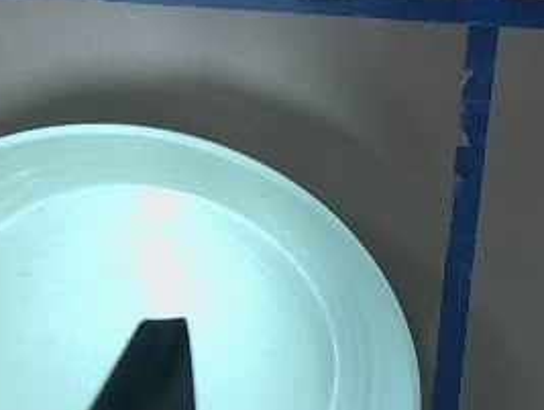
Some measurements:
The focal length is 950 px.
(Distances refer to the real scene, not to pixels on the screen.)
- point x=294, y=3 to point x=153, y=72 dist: 0.05 m.
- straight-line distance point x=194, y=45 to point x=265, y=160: 0.04 m.
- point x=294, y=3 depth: 0.30 m.
